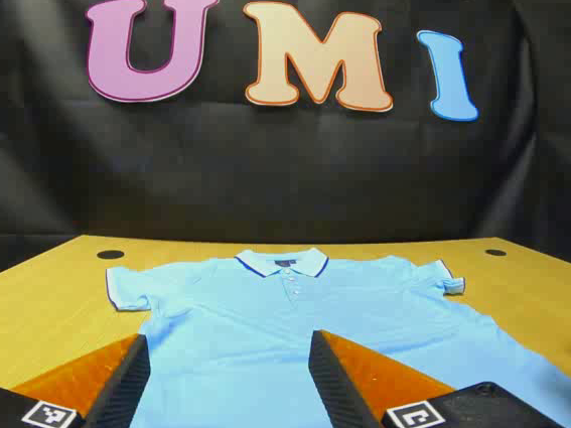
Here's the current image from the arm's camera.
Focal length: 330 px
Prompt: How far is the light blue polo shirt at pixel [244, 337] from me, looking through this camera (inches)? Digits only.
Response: 11.9

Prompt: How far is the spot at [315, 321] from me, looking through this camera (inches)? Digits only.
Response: 13.8

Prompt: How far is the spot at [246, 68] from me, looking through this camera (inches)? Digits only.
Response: 24.2

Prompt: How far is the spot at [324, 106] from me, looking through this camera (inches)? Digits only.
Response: 25.9

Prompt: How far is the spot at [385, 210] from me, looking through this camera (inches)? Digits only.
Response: 28.6

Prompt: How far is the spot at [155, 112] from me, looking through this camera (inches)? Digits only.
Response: 23.7

